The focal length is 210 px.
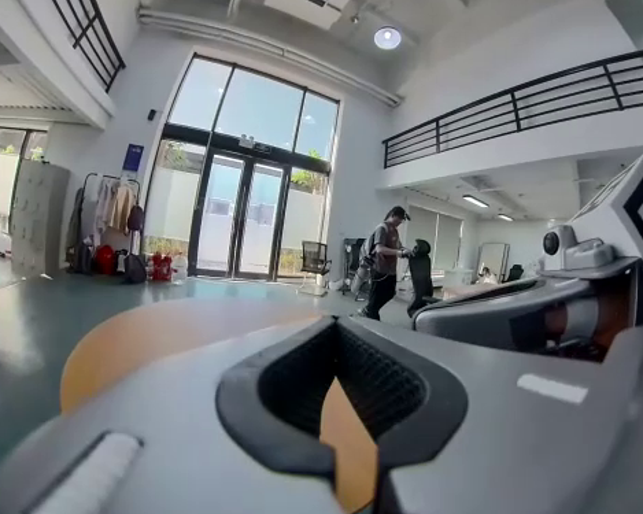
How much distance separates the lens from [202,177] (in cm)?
344.0

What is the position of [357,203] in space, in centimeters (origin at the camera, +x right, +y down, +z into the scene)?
(80.4, -119.8, 450.1)

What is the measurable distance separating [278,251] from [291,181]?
1.489 meters

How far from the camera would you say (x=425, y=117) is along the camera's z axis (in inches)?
134.18

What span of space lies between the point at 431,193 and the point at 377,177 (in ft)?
5.498

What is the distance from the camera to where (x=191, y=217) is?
350.6 cm

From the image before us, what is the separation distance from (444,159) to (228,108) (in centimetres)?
434.2

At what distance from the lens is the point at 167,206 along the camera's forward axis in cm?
328.5

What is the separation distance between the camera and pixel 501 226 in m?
5.347

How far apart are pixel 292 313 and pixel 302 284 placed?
344.1 cm

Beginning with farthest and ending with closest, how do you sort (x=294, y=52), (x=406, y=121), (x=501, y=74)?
(x=406, y=121)
(x=294, y=52)
(x=501, y=74)

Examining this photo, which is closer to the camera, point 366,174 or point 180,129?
point 180,129

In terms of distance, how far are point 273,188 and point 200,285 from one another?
2296mm

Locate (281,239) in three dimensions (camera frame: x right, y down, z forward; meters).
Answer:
(-0.824, -0.359, 4.255)

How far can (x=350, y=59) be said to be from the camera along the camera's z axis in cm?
350.1

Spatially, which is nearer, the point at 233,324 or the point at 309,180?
the point at 233,324

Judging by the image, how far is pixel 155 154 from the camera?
2.901m

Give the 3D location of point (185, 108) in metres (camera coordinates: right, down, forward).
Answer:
(-2.700, -2.727, 2.982)

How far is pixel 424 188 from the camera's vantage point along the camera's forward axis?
462.1 centimetres

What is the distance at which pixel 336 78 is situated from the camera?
3614 mm

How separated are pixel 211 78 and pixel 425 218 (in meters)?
6.307

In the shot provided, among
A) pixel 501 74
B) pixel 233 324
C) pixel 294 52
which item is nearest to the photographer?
pixel 233 324

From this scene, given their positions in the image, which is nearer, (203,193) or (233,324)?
(233,324)
